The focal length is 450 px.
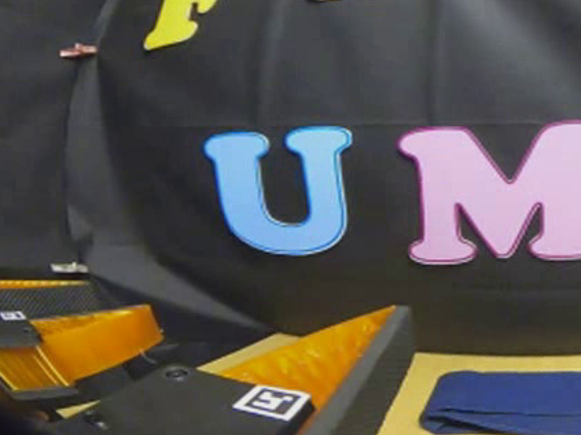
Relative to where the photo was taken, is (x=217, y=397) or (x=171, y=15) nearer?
(x=217, y=397)

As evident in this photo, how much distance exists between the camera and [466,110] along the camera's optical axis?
0.64 m

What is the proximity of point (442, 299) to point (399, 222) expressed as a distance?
0.17 meters

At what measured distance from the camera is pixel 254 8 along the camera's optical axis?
2.783 ft

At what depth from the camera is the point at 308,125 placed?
2.647 feet

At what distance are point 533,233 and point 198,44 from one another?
80.8 cm

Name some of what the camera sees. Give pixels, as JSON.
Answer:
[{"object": "jeans", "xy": [545, 404]}]

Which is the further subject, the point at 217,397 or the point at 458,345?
the point at 458,345

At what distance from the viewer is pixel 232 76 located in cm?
87.6

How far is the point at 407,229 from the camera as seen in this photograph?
29.05 inches

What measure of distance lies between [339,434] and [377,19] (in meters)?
0.78

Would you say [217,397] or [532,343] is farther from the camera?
[532,343]

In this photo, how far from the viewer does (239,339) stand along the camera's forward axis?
3.304 ft

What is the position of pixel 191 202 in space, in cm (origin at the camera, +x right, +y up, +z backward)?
(-22.2, 2.8, -95.6)

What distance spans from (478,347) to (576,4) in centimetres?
72.1

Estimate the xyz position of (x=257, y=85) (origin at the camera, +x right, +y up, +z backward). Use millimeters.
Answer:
(-80, 280, -843)

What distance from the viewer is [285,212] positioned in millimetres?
860

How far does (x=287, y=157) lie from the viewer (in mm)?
838
